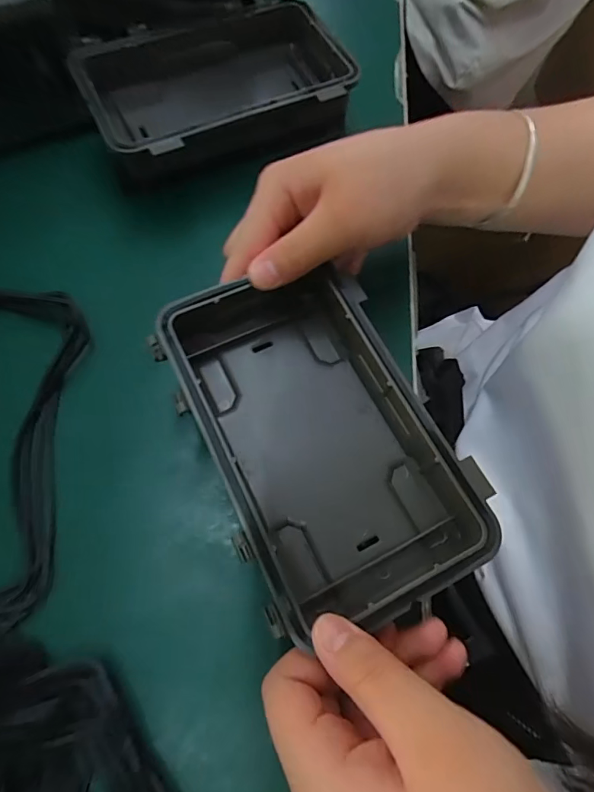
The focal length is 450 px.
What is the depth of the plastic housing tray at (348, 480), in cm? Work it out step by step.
Edge pixels: (231, 283), (381, 628)
Real size ≈ 18.4 cm
Size in pixels = sqrt((381 - 231)^2 + (628 - 283)^2) = 376 px
Distance = focal length * real size / size in pixels = 450 * 18.4 / 376 = 22.0 cm
